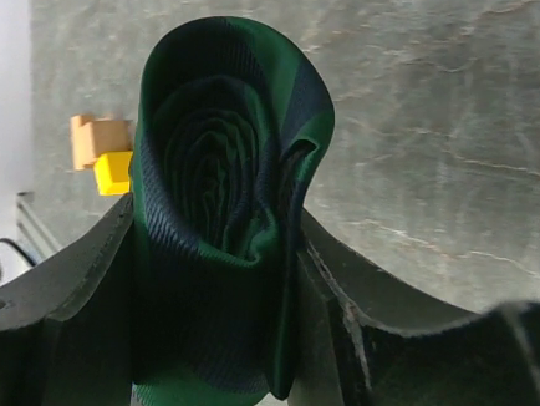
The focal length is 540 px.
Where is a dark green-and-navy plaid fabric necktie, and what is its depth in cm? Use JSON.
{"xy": [238, 112], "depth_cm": 14.7}
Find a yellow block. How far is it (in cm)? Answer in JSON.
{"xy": [113, 162], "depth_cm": 40.4}
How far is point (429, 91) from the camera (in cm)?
18.9
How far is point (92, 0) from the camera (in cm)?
48.1
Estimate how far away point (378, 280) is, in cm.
8.6
